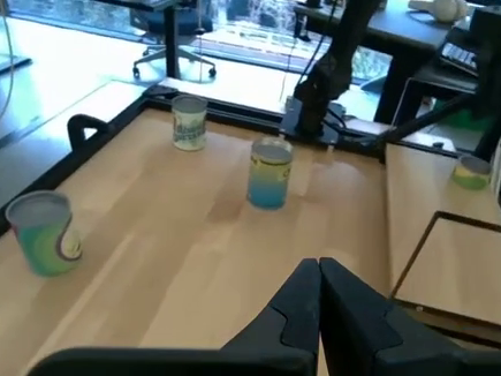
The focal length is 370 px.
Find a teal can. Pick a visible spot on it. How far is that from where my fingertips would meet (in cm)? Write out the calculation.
Where the fingertips would meet: at (314, 274), depth ~ 11.0 cm
Teal can: at (39, 211), depth ~ 42.8 cm
Forward = object depth - fingertip depth = 42.8 - 11.0 = 31.8 cm
Right of the fingertips ~ -28.8 cm
Down from the fingertips ~ -1.6 cm
Straight-line distance = sqrt(forward**2 + right**2 + down**2) = sqrt(31.8**2 + (-28.8)**2 + (-1.6)**2) = 42.9 cm
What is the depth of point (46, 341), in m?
0.395
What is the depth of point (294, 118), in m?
0.820
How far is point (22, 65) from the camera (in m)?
2.865
